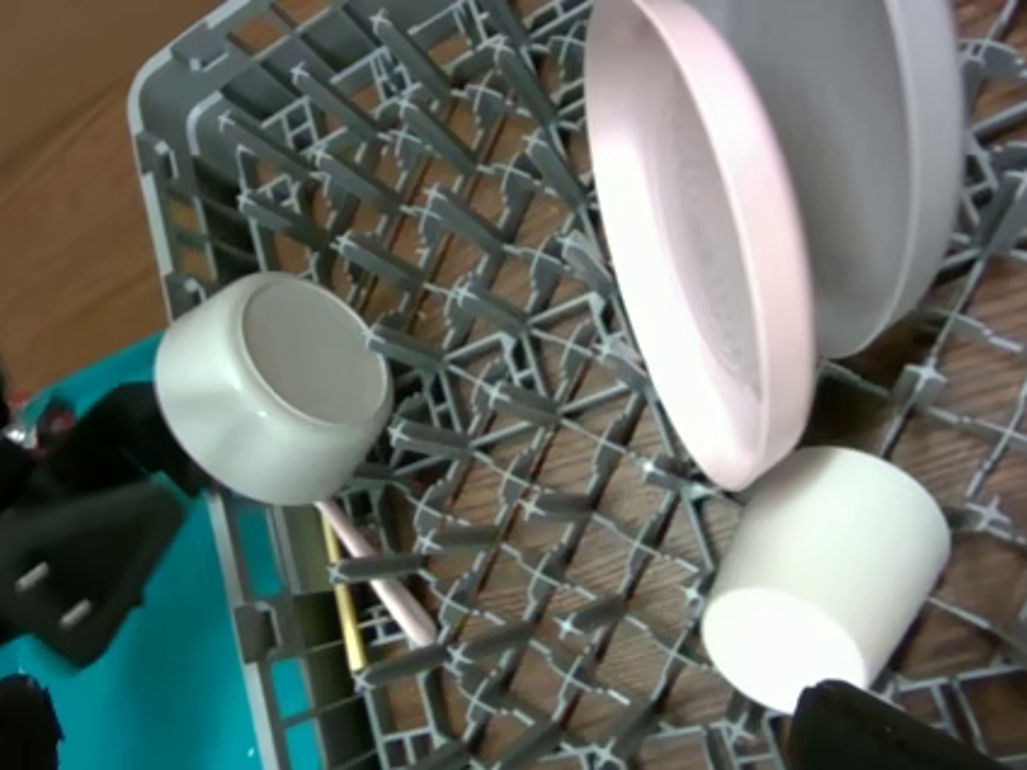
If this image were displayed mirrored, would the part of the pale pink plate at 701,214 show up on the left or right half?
Left
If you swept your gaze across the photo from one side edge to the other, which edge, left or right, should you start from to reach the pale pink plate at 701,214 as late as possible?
Left
